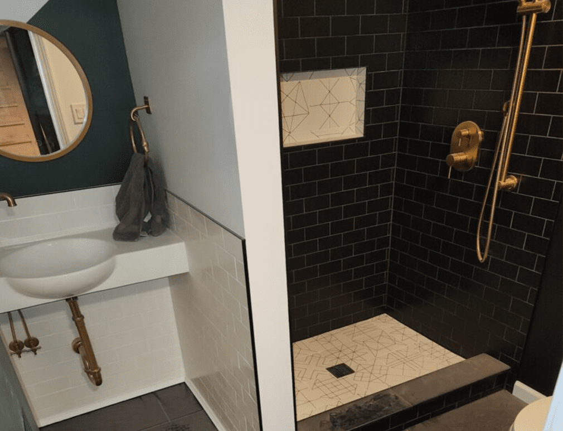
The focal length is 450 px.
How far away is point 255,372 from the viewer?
66.3 inches

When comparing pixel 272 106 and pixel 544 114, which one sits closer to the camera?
pixel 272 106

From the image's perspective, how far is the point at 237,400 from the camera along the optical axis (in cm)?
195

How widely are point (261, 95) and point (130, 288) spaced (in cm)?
149

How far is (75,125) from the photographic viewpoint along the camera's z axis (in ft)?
7.12

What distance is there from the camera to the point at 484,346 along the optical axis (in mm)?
2537

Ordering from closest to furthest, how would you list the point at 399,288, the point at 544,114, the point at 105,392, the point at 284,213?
the point at 284,213, the point at 544,114, the point at 105,392, the point at 399,288

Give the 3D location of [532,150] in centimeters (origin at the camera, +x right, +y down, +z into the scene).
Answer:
(118, -30, 211)

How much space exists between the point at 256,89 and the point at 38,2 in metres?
1.30

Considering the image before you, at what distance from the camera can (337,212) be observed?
2.81 m

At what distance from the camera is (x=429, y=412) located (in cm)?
227

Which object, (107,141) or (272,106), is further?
(107,141)

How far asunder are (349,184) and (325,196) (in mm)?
180

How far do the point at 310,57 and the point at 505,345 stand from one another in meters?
1.89

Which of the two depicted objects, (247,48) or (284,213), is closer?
(247,48)

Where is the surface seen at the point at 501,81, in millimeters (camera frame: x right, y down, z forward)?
(1074, -654, 2186)

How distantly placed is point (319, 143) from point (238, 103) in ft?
4.42

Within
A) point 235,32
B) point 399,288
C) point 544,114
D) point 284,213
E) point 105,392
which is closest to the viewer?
point 235,32

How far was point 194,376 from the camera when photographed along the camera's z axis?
2.51m

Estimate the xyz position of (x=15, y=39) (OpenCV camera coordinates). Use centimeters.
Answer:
(-117, -77, 198)

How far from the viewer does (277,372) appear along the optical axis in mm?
1745

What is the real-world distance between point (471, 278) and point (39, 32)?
8.24 ft

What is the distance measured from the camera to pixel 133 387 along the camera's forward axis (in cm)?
258
